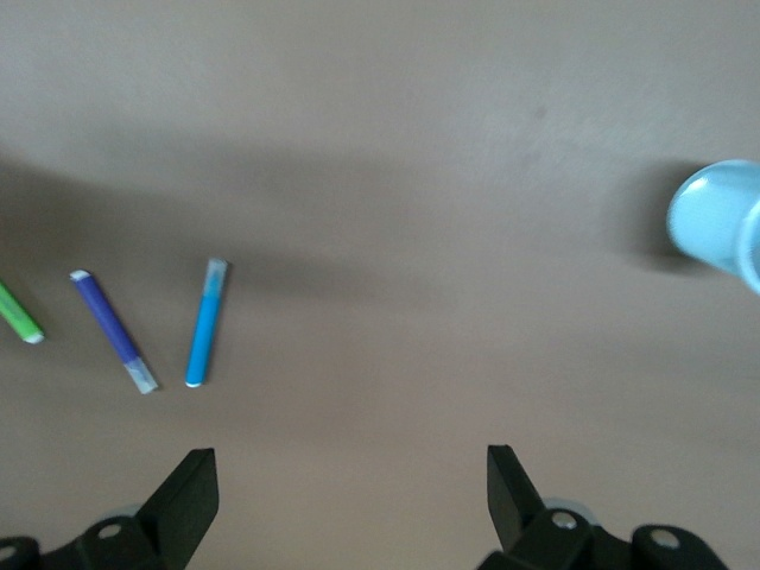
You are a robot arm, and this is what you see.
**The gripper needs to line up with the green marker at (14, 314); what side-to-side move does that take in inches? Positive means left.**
13.5

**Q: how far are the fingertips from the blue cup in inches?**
12.0

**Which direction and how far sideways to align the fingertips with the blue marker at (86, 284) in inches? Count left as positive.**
10.4

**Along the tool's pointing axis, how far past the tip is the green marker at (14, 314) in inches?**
11.1

